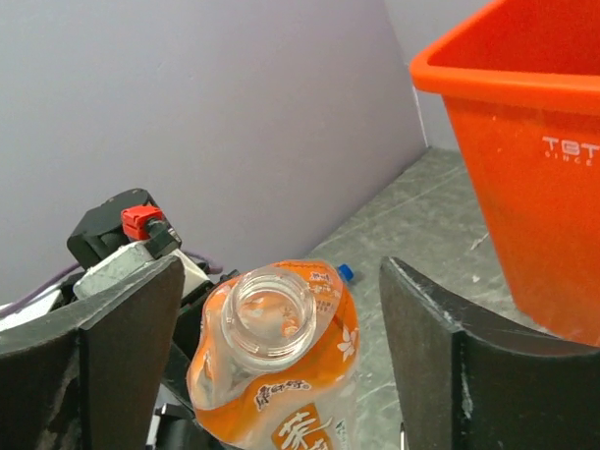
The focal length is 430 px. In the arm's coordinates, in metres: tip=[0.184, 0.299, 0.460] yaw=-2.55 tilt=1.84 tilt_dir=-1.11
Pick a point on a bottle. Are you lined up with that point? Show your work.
Bottle: pixel (270, 378)
Spot straight below the gripper: (284, 271)
Error right in the image ≈ -0.014 m
Error up in the image ≈ -0.027 m
Image right, in the arm's axes = (cos(yaw), sin(yaw)) = (cos(-2.55), sin(-2.55)) = (-0.830, -0.558)
Image up, in the arm's axes = (-sin(yaw), cos(yaw)) = (0.558, -0.830)
Move = error right × image right + error up × image up = -0.014 × (-0.830, -0.558) + (-0.027) × (0.558, -0.830) = (-0.003, 0.030) m
New position = tip + move = (0.184, 0.299) + (-0.003, 0.030) = (0.181, 0.329) m
Distance to move = √((-0.003)² + 0.030²) = 0.030 m
Lined up (within 0.02 m)? 0.030 ≥ 0.02, so no
